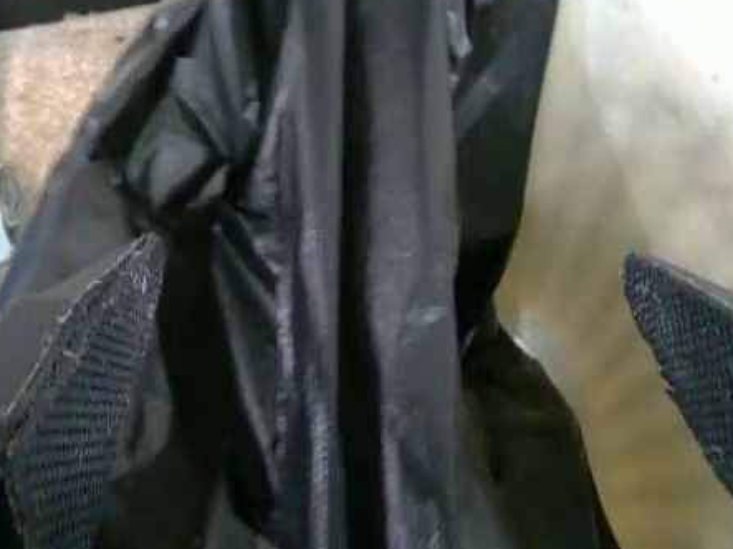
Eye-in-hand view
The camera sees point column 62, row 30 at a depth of 560 millimetres.
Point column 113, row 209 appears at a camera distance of 167 millimetres.
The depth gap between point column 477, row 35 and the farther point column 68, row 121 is 342 millimetres.
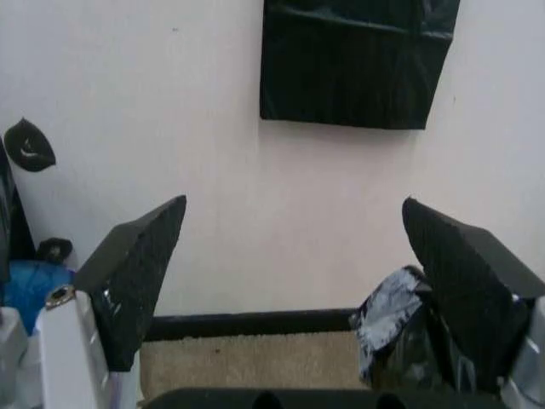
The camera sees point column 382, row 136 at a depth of 519 millimetres.
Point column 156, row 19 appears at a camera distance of 397 millimetres.
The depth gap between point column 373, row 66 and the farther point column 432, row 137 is 91 millimetres.
